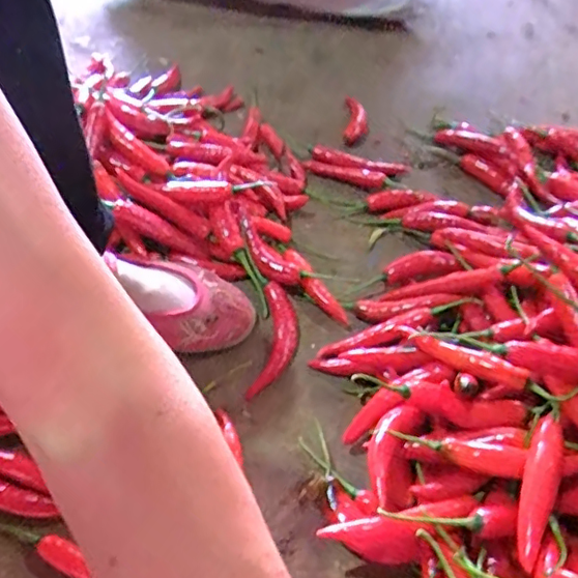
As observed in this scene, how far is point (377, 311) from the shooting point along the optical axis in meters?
0.57

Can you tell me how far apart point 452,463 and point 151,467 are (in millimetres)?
291

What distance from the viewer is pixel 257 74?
898 mm

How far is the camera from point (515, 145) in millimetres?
736

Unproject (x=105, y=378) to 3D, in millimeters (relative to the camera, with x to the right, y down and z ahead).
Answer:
(-66, 32, 207)

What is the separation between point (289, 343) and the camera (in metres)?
0.55

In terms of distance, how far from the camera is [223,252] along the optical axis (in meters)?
0.60

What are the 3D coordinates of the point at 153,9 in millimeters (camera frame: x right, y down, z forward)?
(-237, -490, 1016)

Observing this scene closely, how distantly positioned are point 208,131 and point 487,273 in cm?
36.7

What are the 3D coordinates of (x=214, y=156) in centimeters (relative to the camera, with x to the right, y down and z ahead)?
(-8.5, -15.2, 66.7)

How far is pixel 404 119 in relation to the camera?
807 mm

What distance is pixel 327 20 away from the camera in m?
0.98

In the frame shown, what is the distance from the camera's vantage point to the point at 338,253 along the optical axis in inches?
24.78

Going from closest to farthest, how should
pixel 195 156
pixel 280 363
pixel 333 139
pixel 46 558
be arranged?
pixel 46 558 < pixel 280 363 < pixel 195 156 < pixel 333 139

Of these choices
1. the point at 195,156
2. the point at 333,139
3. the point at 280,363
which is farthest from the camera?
the point at 333,139

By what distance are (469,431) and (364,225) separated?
29.7cm

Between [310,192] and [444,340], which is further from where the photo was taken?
[310,192]

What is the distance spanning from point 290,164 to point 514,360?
37.7 cm

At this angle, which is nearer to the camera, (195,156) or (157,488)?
(157,488)

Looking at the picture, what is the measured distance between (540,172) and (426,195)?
0.506 ft

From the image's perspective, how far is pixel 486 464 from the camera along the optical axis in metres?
0.40

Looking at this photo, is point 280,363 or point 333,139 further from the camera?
point 333,139

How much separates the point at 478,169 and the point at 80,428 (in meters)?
0.63
